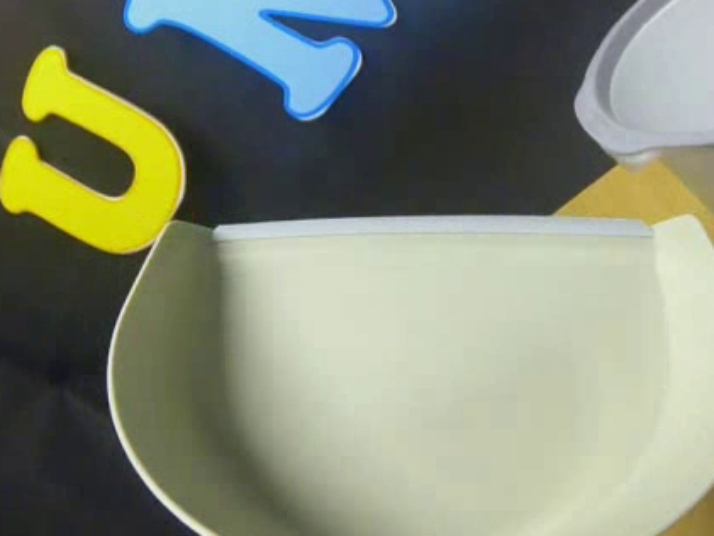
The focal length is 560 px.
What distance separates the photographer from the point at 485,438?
15.4 cm

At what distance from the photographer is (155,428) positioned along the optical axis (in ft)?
0.49

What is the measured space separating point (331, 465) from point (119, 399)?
6.9 centimetres

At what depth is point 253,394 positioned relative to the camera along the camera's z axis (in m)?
0.17

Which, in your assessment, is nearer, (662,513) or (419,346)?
(662,513)

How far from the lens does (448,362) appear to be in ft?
0.56

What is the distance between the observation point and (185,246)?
0.20 metres

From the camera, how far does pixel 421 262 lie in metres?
0.19

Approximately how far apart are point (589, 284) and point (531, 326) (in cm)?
2.8

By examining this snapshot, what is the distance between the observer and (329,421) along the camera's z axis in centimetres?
16.5

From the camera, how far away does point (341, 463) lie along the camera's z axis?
15.6 centimetres

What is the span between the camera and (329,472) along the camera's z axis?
0.15 meters

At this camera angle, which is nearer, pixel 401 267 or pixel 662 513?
pixel 662 513

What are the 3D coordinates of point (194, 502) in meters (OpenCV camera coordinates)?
(-0.046, 0.069, 0.129)

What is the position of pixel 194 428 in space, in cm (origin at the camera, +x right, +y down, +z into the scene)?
(-5.3, 5.6, 16.1)

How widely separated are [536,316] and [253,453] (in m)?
0.11

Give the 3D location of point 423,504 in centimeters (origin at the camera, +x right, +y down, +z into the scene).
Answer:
(1.9, 7.8, 14.5)

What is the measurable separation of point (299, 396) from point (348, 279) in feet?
0.16

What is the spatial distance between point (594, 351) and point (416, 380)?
0.06m
